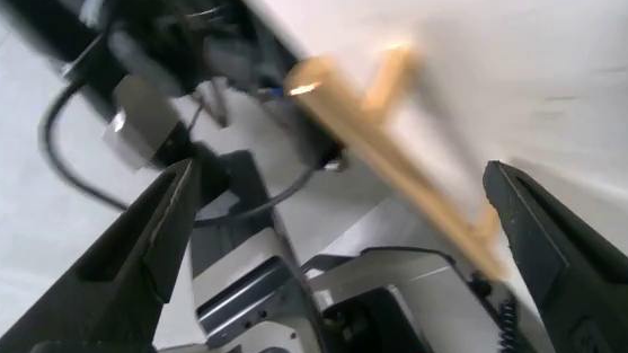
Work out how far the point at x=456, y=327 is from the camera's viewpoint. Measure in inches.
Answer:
Approx. 27.9 in
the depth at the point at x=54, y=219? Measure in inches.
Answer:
Approx. 28.9 in
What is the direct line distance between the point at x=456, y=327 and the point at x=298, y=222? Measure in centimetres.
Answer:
Approx. 44.2 cm
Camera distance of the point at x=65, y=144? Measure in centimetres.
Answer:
Approx. 67.5 cm
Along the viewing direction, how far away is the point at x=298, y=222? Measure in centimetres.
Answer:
Approx. 96.2 cm
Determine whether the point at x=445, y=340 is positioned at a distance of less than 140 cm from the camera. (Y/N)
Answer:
Y
